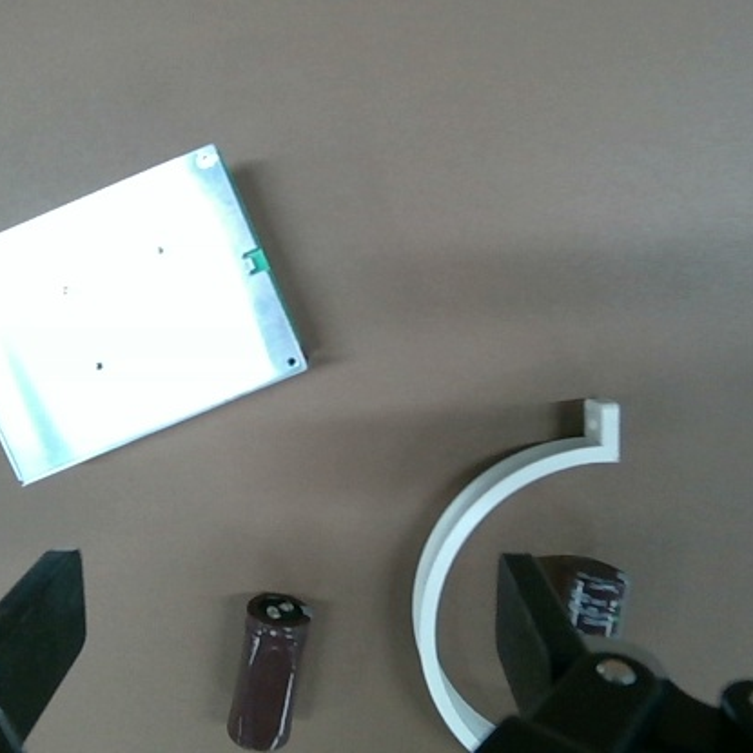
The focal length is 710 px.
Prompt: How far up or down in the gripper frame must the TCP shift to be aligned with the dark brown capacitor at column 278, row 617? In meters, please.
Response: down: 0.082

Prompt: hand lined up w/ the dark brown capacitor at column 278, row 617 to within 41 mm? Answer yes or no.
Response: no

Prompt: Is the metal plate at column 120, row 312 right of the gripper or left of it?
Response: left

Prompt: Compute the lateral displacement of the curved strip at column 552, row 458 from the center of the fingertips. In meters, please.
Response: right: 0.105

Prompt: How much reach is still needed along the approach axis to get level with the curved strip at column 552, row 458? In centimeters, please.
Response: 14.0

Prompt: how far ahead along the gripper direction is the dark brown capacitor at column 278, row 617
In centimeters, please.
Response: 14.3

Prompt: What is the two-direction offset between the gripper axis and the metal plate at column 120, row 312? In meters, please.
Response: left: 0.077 / up: 0.056

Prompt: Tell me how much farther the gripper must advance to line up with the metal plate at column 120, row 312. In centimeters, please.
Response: 12.6

